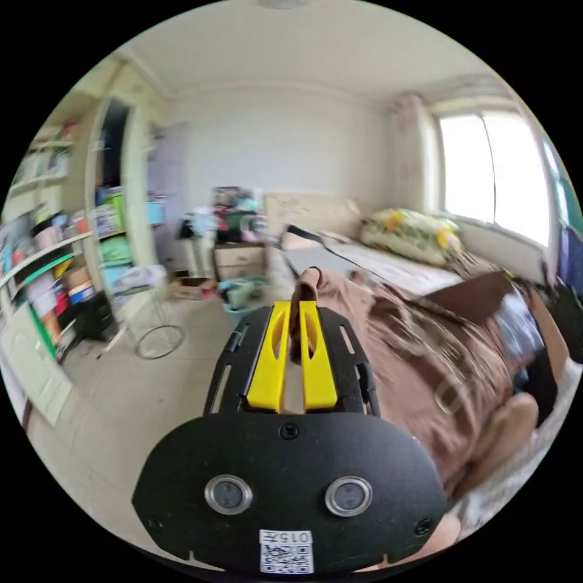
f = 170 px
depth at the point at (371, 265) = 1.120m
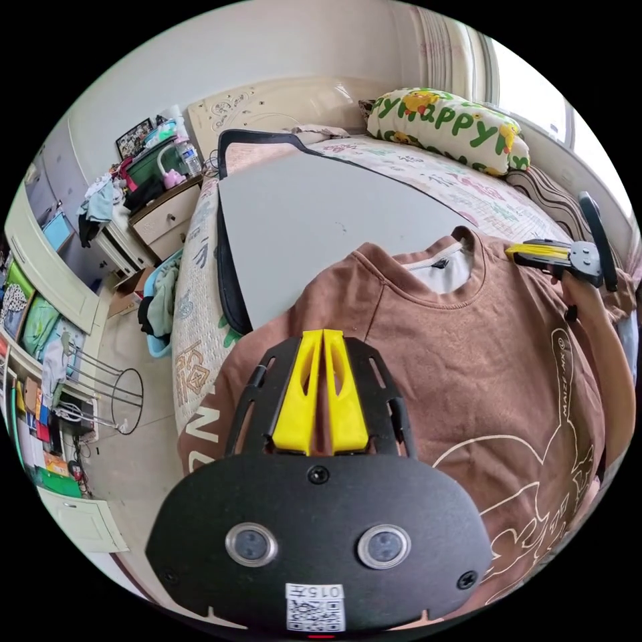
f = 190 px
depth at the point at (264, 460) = 0.048m
